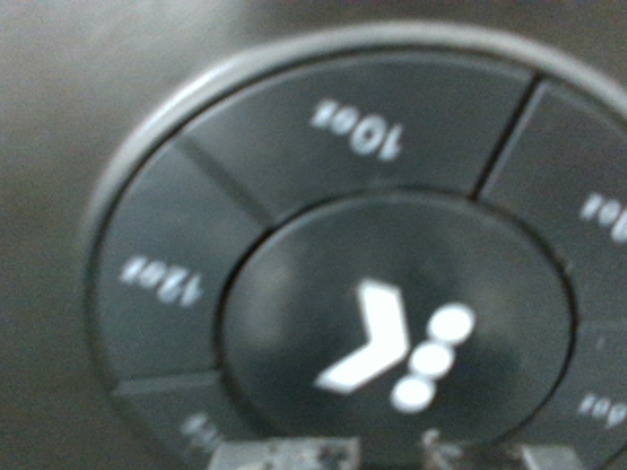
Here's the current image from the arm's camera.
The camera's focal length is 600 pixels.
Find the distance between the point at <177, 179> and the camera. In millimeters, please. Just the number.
57

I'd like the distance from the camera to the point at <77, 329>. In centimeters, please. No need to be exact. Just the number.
7

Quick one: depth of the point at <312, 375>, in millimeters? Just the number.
69

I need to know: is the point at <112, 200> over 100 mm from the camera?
nope

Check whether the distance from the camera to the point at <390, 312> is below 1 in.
nope

